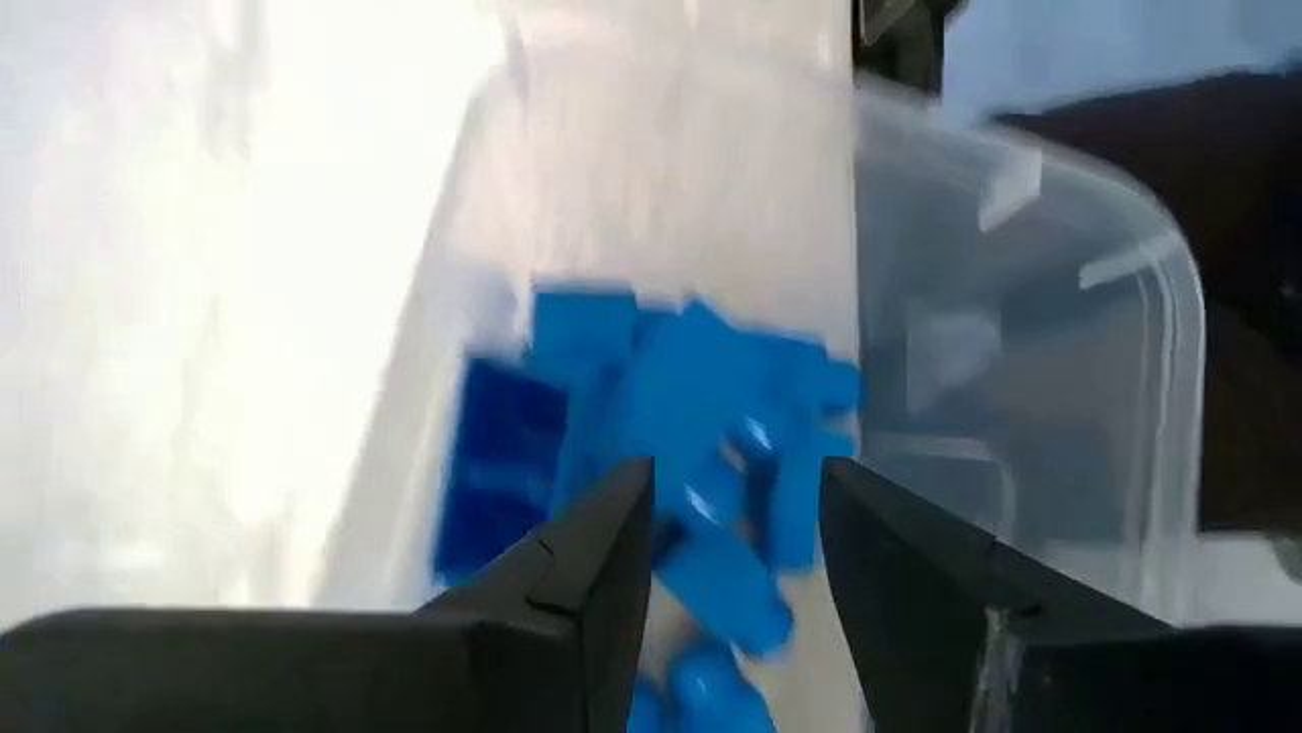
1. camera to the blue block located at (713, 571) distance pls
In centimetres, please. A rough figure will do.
23 cm.
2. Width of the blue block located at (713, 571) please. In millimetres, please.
My estimate is 31 mm.
